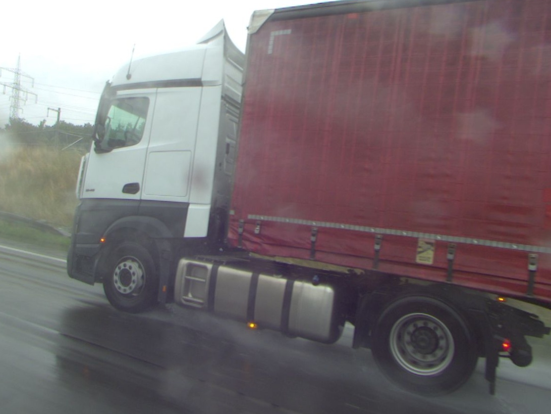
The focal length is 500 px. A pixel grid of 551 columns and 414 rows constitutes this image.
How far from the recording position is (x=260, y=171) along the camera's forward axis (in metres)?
6.09

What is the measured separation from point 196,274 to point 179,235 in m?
0.58

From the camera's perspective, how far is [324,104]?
5765mm

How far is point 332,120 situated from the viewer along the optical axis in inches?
225

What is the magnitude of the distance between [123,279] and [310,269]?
281cm

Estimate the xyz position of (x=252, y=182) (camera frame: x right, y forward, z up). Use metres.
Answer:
(-0.29, 6.13, 0.29)

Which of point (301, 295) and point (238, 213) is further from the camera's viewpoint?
point (238, 213)

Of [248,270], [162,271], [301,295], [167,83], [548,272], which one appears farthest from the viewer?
[167,83]

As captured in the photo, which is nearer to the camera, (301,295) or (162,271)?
(301,295)

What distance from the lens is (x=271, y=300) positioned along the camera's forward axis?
573cm

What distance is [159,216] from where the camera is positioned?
259 inches

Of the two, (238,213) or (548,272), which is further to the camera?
(238,213)

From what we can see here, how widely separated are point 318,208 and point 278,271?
0.83 m

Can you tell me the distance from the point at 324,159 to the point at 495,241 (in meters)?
1.86

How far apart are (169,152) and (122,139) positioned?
66 centimetres

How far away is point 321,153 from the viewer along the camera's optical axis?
572 cm

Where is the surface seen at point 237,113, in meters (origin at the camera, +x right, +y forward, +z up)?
(-0.48, 6.28, 1.13)

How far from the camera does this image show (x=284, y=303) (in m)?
5.62

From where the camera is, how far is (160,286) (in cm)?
649

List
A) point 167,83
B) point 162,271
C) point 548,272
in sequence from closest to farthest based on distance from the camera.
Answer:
point 548,272 < point 162,271 < point 167,83

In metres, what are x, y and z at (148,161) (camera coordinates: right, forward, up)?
(-1.77, 6.77, 0.61)

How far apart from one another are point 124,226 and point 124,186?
24.1 inches

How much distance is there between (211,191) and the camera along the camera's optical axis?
633 centimetres
